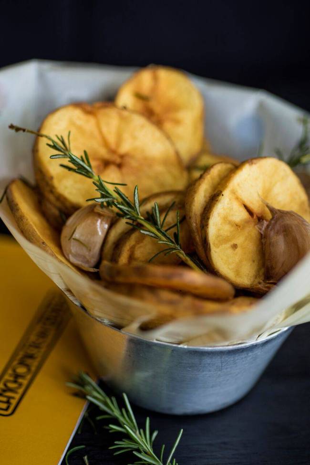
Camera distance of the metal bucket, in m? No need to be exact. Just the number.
0.30
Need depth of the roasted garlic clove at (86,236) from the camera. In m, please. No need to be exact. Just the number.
0.31
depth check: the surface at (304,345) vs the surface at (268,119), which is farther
surface at (268,119)
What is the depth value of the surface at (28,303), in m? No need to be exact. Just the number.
0.38
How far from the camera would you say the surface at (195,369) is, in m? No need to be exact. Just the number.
0.30
